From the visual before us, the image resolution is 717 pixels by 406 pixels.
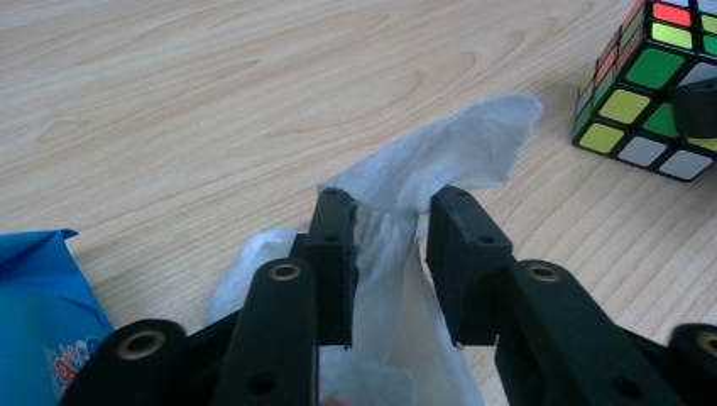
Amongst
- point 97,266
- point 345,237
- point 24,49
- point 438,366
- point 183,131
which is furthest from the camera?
point 24,49

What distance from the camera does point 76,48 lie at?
20.8 centimetres

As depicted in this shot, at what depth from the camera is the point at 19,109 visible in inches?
6.97

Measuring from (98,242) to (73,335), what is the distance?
5.0 cm

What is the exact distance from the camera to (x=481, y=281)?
76mm

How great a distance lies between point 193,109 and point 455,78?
14.4 centimetres

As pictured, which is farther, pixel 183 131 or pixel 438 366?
pixel 183 131

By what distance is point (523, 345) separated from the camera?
6.5 centimetres

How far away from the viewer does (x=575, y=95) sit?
0.686 feet

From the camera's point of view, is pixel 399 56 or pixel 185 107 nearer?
pixel 185 107

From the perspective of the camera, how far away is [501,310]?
7.5 centimetres

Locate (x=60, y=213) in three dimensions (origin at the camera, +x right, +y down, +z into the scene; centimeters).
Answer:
(-11.9, 0.4, 14.5)

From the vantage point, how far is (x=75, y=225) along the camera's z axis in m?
0.142

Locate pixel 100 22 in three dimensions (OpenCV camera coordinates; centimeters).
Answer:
(-15.9, -11.1, 22.4)

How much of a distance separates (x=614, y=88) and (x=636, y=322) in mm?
96

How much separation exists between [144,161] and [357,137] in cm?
9.7

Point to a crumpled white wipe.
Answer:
(440,151)

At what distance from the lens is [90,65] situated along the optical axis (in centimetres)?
20.0
